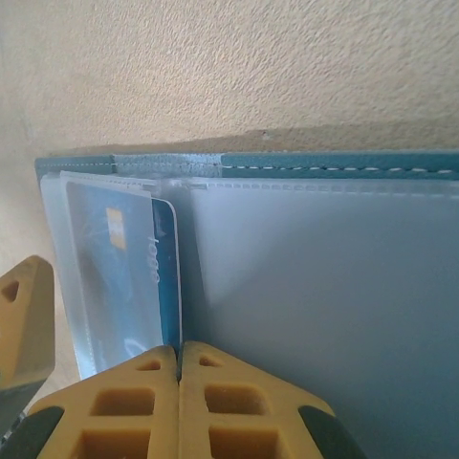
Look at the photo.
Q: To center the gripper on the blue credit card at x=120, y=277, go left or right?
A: left
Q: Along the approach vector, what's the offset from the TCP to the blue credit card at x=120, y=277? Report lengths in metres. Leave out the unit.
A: 0.022
